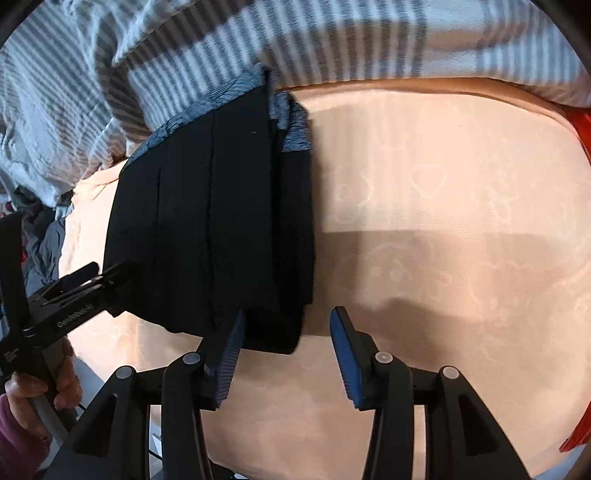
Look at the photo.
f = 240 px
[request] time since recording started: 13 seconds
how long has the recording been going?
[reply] 13 seconds
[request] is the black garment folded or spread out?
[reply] it's folded up.
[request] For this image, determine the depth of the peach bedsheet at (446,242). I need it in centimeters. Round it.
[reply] 14
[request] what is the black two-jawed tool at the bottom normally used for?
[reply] it's used for gripping and picking things up.
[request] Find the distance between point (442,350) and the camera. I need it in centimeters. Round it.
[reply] 13
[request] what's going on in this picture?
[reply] a robot-style gripper is over a peach fabric surface with a folded black garment on it, with striped cloth along the top and someone's hand on a black handle at the left.
